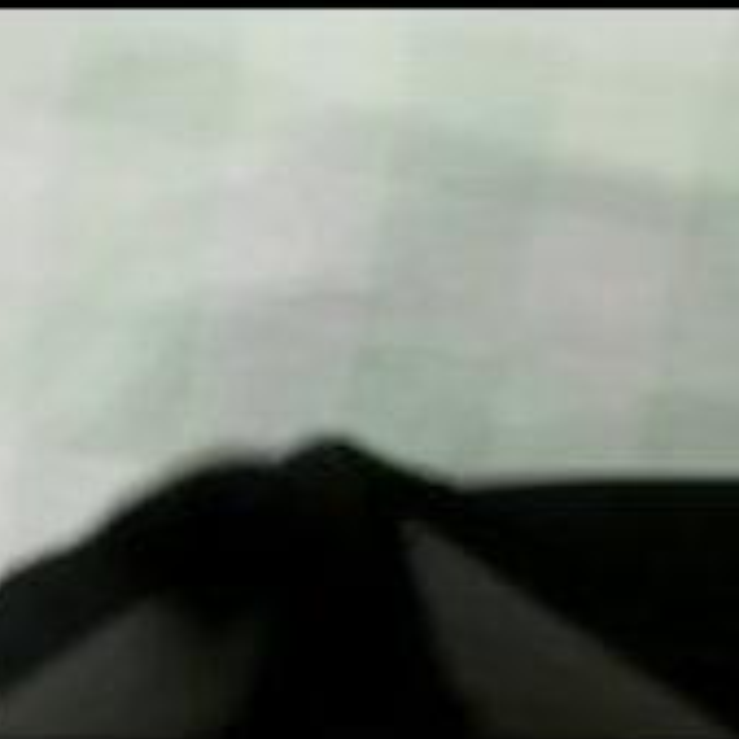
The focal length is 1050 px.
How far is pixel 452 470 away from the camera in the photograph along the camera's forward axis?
261 millimetres

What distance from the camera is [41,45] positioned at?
9.61 inches

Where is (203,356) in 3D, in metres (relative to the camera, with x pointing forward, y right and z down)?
(0.253, -0.040, -0.003)

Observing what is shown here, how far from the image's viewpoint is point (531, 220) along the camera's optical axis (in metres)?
0.258

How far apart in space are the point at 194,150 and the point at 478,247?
0.072 meters

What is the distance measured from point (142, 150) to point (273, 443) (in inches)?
3.00

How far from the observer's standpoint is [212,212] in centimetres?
25.0

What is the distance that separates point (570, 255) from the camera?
0.260m

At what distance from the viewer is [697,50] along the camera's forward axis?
25.8cm

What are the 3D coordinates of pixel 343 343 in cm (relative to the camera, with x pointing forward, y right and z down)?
(25.6, -0.6, -0.6)

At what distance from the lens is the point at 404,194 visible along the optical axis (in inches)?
10.01

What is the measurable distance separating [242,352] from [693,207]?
11.6cm

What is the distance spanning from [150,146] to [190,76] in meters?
0.019

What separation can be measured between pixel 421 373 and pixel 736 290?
82 millimetres

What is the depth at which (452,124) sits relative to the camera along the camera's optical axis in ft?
0.833

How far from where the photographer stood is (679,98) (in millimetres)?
259

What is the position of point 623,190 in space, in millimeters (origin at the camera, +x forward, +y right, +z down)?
(259, 62, -44)

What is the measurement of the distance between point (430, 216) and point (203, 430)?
76 millimetres
